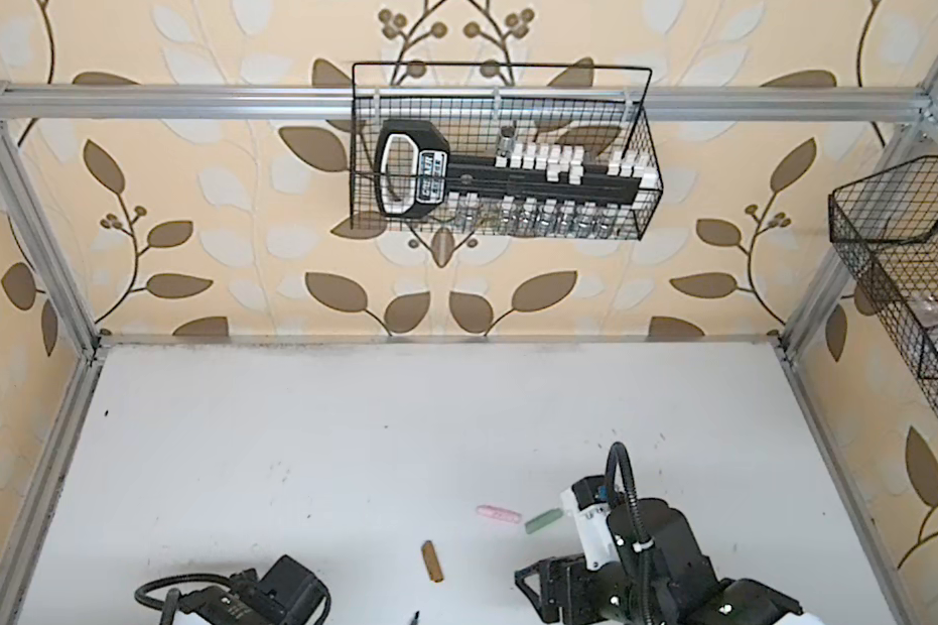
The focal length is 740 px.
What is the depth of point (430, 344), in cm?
124.2
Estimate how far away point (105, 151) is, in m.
1.004
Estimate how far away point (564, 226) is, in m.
0.898
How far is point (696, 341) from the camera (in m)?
1.250
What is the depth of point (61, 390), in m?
1.223
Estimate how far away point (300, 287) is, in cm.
117.9
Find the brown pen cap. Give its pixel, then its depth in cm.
(434, 568), 96.4 cm
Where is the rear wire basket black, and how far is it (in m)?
(442, 148), 0.827 m
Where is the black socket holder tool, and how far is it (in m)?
(517, 189), 0.855 m
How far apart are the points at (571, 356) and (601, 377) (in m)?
0.072
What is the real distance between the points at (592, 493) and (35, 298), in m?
0.872
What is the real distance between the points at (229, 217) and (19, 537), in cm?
54.7
